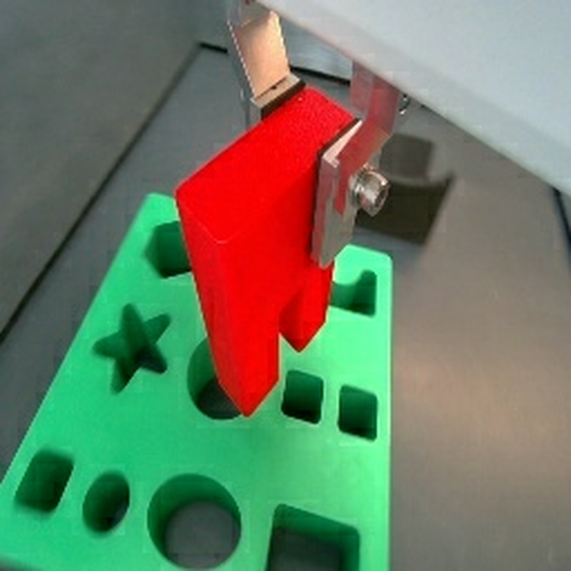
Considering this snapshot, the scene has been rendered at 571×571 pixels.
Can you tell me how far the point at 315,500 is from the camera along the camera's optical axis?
213 mm

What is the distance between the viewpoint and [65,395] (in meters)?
0.232

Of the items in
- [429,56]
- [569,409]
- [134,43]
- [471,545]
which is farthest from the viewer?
[134,43]

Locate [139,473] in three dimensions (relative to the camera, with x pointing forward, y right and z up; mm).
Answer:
(212, -85, -85)

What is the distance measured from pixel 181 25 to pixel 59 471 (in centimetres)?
56.8

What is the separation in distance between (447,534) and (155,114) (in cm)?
48.0

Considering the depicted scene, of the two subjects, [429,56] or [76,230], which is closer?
[429,56]

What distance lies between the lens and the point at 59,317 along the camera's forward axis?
31.6 centimetres

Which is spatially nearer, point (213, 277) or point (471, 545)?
point (213, 277)

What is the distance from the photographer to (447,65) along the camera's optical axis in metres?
0.066

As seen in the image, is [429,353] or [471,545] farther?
[429,353]

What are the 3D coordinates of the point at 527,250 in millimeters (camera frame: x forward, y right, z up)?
(399, 287, 32)

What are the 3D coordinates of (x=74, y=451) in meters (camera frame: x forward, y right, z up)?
(0.216, -0.127, -0.077)

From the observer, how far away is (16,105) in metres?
0.460

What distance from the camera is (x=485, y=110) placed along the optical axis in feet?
0.212

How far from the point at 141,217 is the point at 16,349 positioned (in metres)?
0.136

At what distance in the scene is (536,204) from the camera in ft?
1.441

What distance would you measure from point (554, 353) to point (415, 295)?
0.135 m

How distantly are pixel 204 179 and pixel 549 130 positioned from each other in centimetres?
8.8

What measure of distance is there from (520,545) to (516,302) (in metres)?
0.183

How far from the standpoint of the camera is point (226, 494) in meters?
0.219

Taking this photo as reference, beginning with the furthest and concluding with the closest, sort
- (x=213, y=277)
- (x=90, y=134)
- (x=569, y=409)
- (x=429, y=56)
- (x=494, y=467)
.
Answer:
(x=90, y=134)
(x=569, y=409)
(x=494, y=467)
(x=213, y=277)
(x=429, y=56)

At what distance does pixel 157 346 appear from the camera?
255 mm
